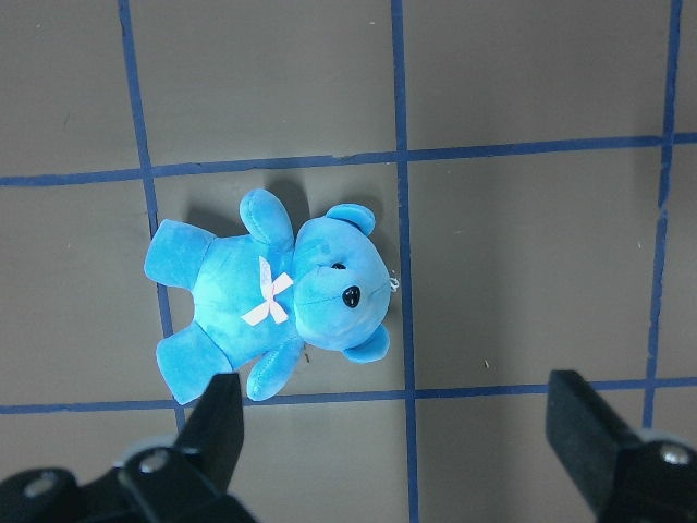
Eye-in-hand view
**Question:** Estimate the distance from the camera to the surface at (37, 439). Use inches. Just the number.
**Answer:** 20.0

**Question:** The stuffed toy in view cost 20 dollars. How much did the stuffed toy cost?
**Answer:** 20 dollars

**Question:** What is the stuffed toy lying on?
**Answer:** A grey surface with blue grid lines

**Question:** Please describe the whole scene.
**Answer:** A bright blue teddy bear with a pale ribbon bow on its chest lies on its back on a grey surface. The surface is marked with a grid of blue lines. Two dark gripper fingers reach in from the bottom corners of the view.

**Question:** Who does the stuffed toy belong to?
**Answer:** The photo can't tell me who owns it.

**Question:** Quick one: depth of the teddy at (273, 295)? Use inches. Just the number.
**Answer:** 16.4

